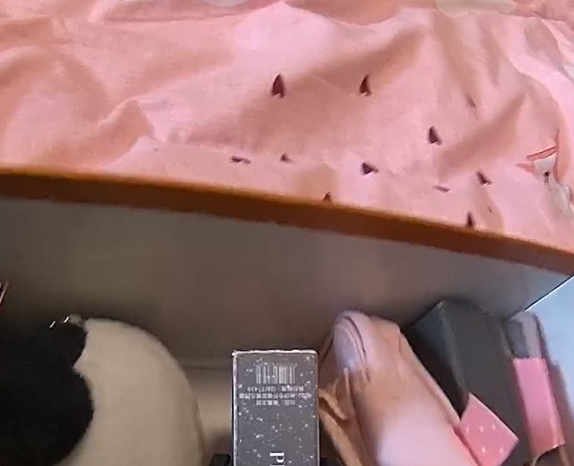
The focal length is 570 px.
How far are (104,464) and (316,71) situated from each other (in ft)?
0.945

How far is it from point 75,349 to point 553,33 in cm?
71.9

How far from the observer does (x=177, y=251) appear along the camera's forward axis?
180 millimetres

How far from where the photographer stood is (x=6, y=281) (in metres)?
0.171

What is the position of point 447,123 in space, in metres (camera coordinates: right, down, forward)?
(0.117, -0.083, 0.400)

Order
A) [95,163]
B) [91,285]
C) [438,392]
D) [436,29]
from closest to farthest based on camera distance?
[91,285] → [438,392] → [95,163] → [436,29]

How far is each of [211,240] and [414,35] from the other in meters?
0.320

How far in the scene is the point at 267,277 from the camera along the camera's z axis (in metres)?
0.201

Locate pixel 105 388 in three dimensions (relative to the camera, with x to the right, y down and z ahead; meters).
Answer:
(-0.052, 0.043, 0.150)

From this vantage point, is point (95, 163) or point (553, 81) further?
point (553, 81)

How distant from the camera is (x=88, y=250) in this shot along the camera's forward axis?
0.170 m

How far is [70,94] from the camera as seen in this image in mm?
304

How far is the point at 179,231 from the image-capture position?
173 millimetres

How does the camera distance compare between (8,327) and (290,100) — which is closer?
(8,327)

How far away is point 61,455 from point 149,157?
192 millimetres

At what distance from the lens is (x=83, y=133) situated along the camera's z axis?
28.8 centimetres

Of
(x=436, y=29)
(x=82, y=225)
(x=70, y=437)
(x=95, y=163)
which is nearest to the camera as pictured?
(x=70, y=437)

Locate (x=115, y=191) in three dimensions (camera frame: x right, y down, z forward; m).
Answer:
(-0.048, -0.013, 0.154)

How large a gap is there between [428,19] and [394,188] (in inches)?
8.48

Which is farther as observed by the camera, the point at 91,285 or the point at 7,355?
the point at 91,285

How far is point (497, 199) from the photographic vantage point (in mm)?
391

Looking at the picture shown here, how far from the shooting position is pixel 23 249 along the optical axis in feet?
0.532

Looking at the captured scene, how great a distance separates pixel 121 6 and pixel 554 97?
16.38 inches
